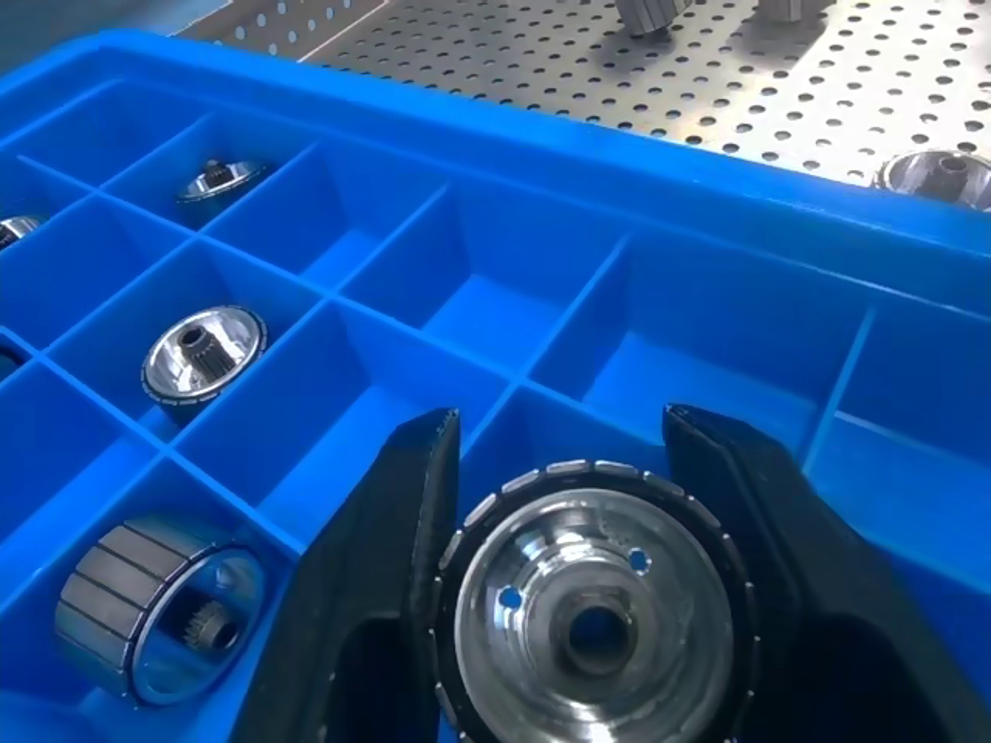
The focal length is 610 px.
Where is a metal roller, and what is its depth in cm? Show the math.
Location: (160, 604)
Edge pixels: (83, 557), (233, 657)
Span in pixels = √((233 − 83)² + (657 − 557)²) = 180 px
True span ≈ 3.7 cm
Depth = focal length × true span / span in pixels = 610 × 3.7 / 180 = 12.5 cm
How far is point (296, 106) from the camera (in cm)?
19.4
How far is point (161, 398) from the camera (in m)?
0.159
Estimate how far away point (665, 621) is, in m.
0.069
